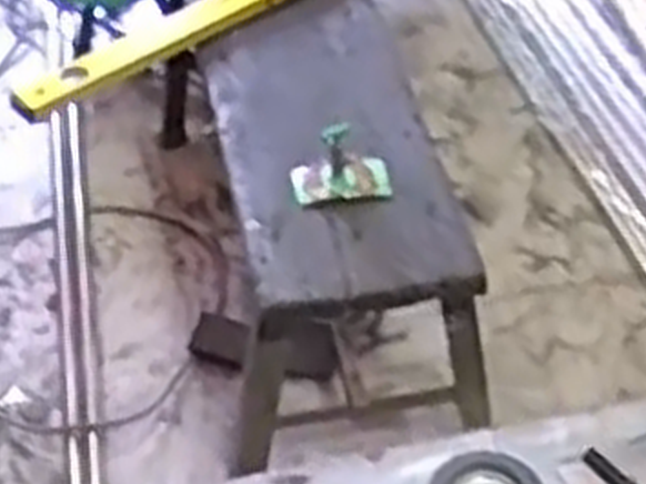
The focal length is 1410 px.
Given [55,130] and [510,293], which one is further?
[55,130]

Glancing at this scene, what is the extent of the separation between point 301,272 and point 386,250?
102 mm

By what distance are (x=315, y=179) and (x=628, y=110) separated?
97.4cm

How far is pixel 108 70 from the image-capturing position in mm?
1914

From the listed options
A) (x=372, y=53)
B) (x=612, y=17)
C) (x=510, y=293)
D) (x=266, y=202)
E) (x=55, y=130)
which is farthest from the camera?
(x=612, y=17)

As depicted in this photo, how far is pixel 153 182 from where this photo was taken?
2414 millimetres

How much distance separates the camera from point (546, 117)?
97.20 inches

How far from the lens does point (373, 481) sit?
780 mm

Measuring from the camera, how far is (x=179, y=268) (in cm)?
222.8

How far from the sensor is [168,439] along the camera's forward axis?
1.980 metres

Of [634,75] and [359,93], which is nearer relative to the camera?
[359,93]

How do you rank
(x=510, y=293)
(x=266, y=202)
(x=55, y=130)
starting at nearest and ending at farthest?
1. (x=266, y=202)
2. (x=510, y=293)
3. (x=55, y=130)

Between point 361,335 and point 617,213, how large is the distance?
0.499m

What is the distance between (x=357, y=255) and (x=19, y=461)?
614 millimetres

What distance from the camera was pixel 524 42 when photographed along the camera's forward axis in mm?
2654

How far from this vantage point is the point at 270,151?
1756 mm

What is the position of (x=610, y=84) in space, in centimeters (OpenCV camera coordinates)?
(51.2, -28.1, 255.7)

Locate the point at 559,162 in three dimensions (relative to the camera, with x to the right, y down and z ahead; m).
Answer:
(0.400, -0.134, 2.421)

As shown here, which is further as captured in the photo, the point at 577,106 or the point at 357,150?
the point at 577,106

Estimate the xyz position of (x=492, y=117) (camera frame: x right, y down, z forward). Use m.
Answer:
(0.297, -0.219, 2.506)

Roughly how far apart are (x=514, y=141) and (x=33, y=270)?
0.853 meters

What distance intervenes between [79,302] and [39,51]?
71.2 centimetres

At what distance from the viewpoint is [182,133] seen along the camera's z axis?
8.080 ft
